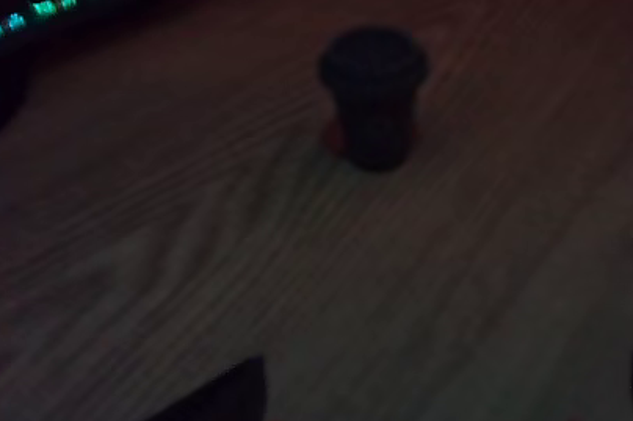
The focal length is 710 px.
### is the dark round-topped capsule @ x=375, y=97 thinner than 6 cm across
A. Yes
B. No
A. Yes

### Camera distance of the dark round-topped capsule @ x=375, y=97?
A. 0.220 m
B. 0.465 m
A. 0.220 m

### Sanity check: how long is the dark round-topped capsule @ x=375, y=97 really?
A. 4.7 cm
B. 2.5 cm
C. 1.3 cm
A. 4.7 cm

